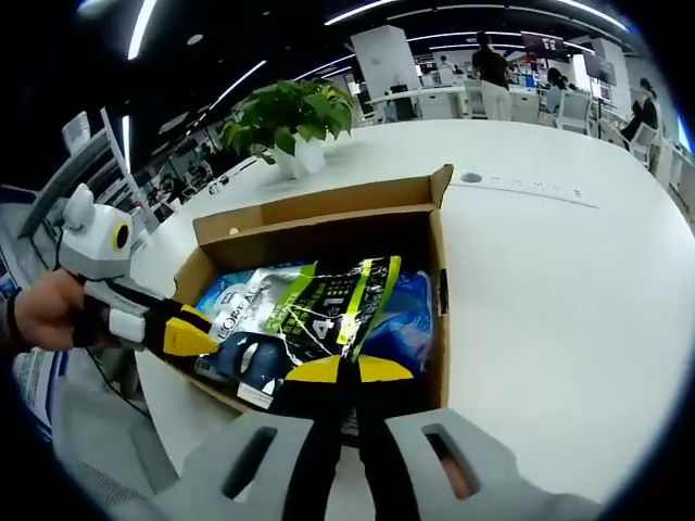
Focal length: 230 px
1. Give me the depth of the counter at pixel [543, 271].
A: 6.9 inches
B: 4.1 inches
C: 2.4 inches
A
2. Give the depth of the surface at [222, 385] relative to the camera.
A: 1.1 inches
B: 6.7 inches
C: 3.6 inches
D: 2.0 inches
B
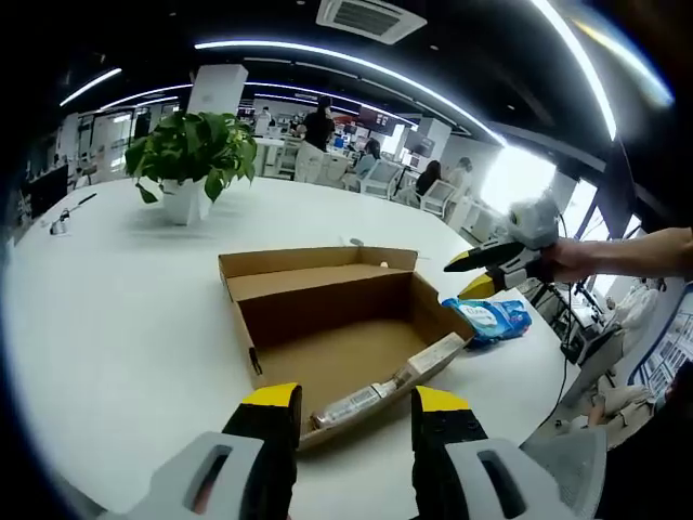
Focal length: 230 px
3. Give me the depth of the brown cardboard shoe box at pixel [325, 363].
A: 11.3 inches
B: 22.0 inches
A
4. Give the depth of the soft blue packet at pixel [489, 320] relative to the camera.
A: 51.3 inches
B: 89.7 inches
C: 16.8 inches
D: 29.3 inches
C
